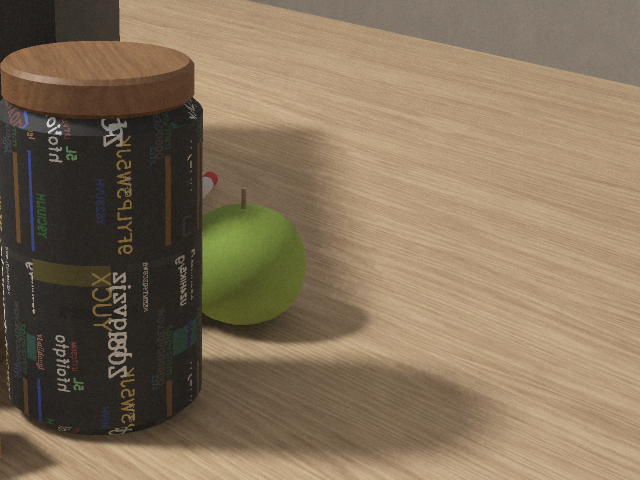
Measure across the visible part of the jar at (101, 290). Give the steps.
True size ≈ 16.0 cm
Edge pixels: (101, 41), (101, 434)
Apparent size = 434 − 41 = 393 px
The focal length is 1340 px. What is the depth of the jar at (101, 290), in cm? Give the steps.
Distance from the camera = focal length × true size / apparent size = 1340 × 16.0 / 393 = 54.6 cm
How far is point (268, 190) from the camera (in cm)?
85.5
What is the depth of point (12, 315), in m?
0.535
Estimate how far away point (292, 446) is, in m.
0.538
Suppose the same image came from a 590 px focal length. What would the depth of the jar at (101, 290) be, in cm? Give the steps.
Distance from the camera = focal length × true size / apparent size = 590 × 16.0 / 393 = 24.0 cm
